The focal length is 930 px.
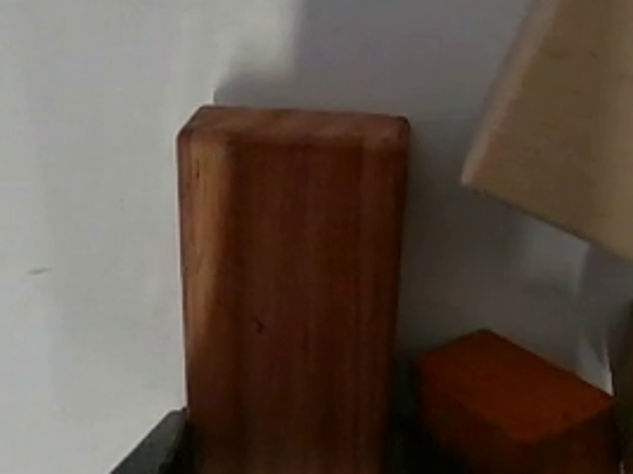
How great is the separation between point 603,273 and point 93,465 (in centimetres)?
9.5

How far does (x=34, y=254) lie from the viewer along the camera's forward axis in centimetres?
15.1

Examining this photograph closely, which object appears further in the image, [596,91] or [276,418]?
[276,418]

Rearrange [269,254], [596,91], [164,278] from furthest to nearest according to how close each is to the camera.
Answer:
[164,278] → [269,254] → [596,91]

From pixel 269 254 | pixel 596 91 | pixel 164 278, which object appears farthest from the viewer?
pixel 164 278

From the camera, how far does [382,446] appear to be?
12.8 centimetres

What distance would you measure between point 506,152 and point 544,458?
0.038 metres

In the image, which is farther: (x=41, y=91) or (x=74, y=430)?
(x=74, y=430)

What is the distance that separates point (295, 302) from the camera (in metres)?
0.124

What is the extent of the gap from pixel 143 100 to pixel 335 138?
0.035 metres

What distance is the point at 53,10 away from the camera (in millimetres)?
135

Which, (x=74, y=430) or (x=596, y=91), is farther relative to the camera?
(x=74, y=430)

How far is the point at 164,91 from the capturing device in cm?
13.6

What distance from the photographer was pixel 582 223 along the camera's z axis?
0.105m

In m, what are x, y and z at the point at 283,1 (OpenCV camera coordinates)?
(-0.004, -0.031, 0.127)

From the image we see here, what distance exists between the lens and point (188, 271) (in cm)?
12.6

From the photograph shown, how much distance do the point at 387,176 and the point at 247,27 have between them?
0.101 ft

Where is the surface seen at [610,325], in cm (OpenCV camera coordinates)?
(4.3, 1.3, 13.4)

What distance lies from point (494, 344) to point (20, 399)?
3.34 inches

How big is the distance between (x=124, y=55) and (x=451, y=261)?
55 mm

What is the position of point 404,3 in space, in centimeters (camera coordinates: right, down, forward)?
(1.1, -3.0, 12.4)

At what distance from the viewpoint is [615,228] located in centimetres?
10.4

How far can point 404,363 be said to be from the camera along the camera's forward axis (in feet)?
0.469
